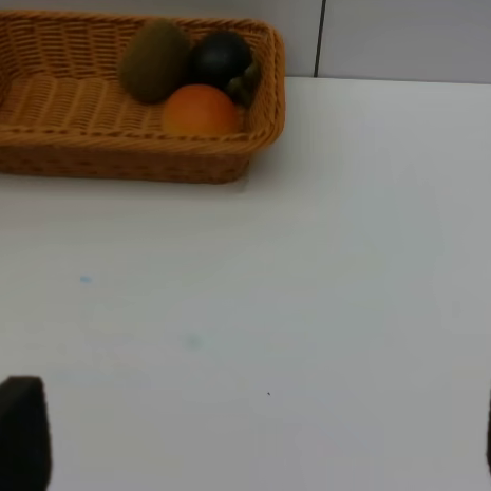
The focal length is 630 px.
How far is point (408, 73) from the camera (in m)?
0.735
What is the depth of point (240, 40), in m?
0.665
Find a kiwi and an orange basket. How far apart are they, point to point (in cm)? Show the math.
Kiwi: pixel (154, 63), depth ≈ 65.4 cm
Orange basket: pixel (24, 95), depth ≈ 70.1 cm
Gap in the image plane ≈ 15.0 cm
Depth gap = 70.1 - 65.4 = 4.7 cm
Straight-line distance = √(gap in the image plane² + depth gap²) = √(15.0² + 4.7²) = 15.7 cm
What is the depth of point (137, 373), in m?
0.466
